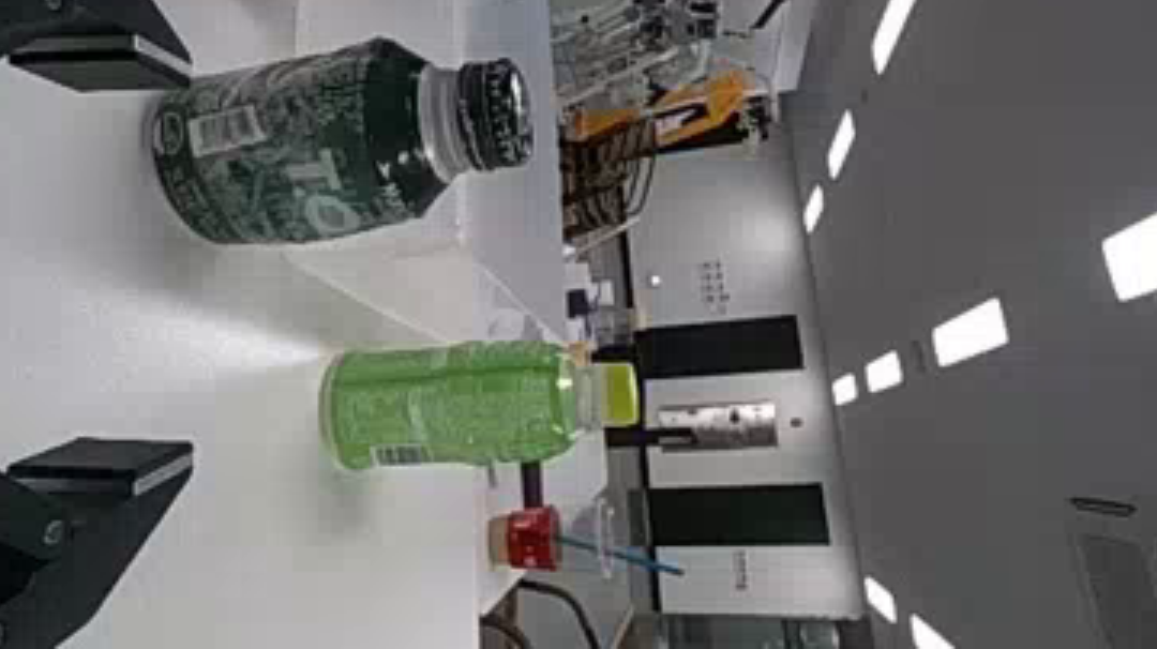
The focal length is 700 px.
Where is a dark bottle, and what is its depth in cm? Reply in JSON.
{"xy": [303, 146], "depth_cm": 23.0}
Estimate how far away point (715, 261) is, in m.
9.294
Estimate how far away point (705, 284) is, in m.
9.313
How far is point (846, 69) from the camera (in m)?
6.506
